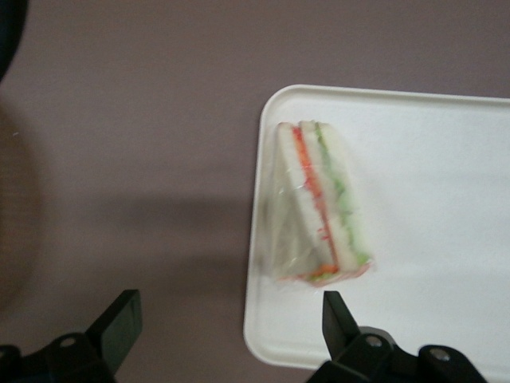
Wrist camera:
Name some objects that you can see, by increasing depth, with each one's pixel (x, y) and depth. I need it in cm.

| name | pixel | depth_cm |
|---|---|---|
| wrapped sandwich | [311, 217] | 20.6 |
| white plastic tray | [429, 174] | 28.6 |
| brown round object | [20, 195] | 31.6 |

